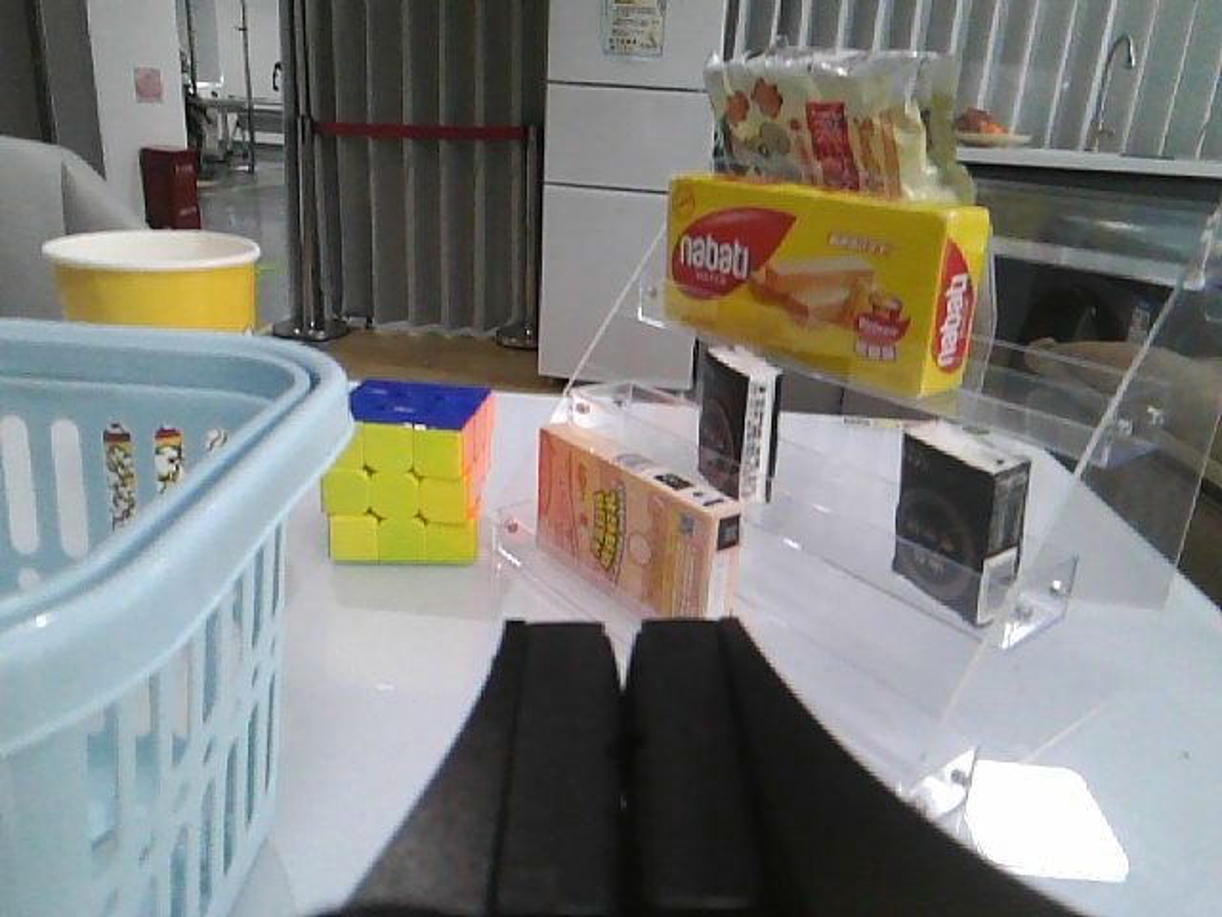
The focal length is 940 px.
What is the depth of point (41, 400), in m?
0.350
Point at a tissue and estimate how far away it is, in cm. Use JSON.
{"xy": [961, 520], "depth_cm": 39.6}
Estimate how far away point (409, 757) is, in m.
0.419
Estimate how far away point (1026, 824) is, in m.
0.402
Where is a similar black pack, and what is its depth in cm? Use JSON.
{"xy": [737, 421], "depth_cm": 49.9}
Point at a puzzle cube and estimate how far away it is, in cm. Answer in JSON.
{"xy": [407, 472], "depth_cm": 56.4}
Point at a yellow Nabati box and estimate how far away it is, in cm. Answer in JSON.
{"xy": [821, 277], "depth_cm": 50.4}
